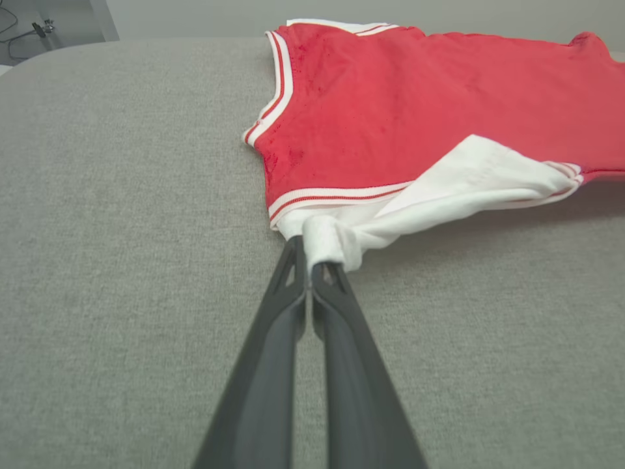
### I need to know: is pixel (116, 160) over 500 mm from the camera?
no

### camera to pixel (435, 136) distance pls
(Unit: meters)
roughly 0.252 m

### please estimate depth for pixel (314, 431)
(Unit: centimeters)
roughly 14.8 cm

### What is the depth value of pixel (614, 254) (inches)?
roughly 8.1 in

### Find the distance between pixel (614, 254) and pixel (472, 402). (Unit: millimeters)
roughly 143 mm

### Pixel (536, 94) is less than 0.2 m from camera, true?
no

